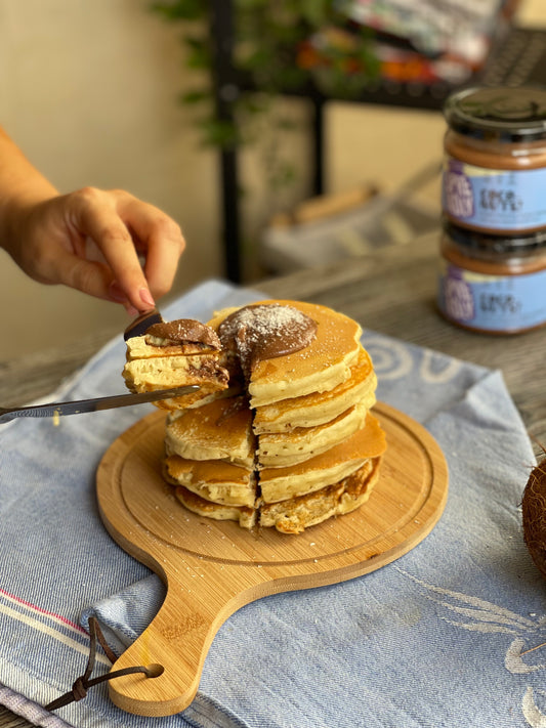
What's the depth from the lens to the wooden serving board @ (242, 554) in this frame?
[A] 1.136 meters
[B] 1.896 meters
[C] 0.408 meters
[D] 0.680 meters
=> [D]
